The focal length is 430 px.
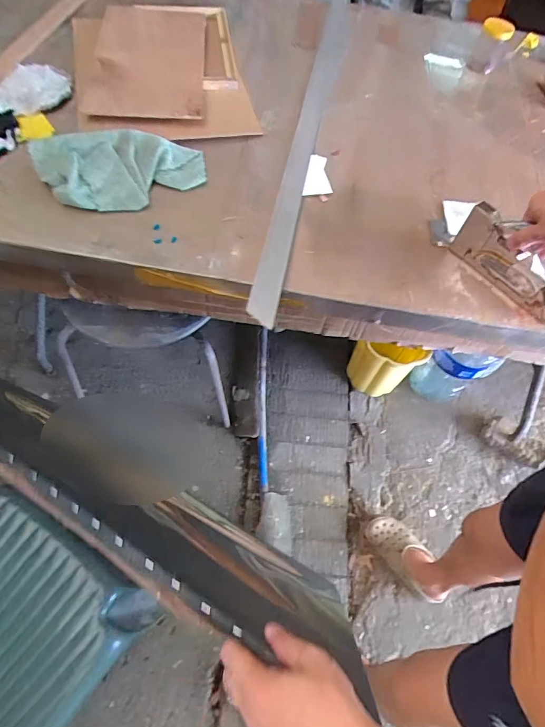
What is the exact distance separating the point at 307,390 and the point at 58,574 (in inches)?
33.04

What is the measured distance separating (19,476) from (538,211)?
66.3cm

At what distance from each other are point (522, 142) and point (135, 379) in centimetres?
115.9

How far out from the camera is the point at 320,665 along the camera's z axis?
34.0 centimetres

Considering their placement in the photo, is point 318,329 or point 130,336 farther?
point 130,336

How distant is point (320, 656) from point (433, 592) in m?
0.86

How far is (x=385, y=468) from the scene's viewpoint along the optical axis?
1.27m

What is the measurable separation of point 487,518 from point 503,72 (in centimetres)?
92.5

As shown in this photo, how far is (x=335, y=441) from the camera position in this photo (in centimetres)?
130.1

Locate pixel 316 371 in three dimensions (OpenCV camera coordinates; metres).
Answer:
(0.143, 0.027, 1.388)

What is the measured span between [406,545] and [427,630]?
19.8 cm

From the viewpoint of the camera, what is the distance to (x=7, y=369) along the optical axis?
130.3 centimetres

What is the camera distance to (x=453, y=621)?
42.44 inches

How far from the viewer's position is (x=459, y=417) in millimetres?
1392

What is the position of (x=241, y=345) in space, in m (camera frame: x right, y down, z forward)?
(-0.101, -0.057, 1.370)

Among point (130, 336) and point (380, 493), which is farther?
point (380, 493)

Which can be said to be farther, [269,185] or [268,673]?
[269,185]

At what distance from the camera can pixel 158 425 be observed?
4.261 feet

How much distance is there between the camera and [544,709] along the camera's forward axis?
411 mm

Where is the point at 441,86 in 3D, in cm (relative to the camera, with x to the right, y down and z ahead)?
(34.9, -57.0, 87.9)

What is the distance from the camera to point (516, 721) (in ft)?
1.59

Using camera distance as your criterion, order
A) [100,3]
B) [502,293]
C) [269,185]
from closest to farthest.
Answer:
[502,293] → [269,185] → [100,3]

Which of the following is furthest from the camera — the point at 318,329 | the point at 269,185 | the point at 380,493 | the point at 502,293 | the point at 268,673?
the point at 380,493
